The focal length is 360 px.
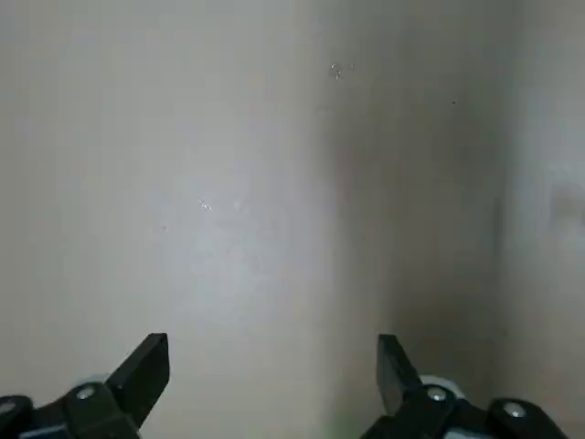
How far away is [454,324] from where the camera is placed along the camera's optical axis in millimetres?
584

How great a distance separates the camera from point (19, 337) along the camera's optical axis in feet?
1.923

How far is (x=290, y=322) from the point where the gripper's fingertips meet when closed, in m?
0.440

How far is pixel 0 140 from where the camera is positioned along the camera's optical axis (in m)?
0.515

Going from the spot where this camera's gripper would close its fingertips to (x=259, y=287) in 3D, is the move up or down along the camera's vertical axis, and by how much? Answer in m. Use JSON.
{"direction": "down", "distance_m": 0.050}

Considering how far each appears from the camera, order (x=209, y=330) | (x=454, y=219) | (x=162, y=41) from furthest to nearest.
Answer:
(x=209, y=330) > (x=454, y=219) > (x=162, y=41)

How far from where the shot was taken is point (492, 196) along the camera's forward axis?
0.537 metres

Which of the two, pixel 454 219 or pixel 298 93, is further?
pixel 454 219

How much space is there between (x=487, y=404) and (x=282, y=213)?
0.494m

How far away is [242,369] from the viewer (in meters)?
0.601

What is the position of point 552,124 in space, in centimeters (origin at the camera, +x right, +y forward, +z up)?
(37.9, 51.5, 14.6)

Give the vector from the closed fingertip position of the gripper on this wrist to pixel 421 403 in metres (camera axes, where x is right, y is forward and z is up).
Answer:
(0.042, -0.063, 0.003)

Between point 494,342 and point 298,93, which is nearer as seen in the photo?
point 298,93

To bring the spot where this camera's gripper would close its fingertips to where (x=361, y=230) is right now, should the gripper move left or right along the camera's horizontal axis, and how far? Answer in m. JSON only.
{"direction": "right", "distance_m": 0.112}

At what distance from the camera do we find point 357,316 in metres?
0.580

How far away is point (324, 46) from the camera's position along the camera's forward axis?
0.490 m

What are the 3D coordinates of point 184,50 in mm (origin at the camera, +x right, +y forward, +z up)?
(-153, 490, 242)

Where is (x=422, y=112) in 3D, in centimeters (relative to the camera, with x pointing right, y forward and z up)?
(18.6, 51.0, 16.3)

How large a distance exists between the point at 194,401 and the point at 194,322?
0.153m

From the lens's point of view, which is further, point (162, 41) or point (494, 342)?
point (494, 342)

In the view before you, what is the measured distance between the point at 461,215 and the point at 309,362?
34.3cm

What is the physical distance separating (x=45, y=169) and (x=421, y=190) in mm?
566

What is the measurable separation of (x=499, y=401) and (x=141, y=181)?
1.748ft

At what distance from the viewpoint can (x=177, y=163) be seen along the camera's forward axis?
524 millimetres

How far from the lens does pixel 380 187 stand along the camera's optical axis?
53.4 cm

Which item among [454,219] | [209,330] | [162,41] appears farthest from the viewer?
[209,330]

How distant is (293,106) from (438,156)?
0.225 metres
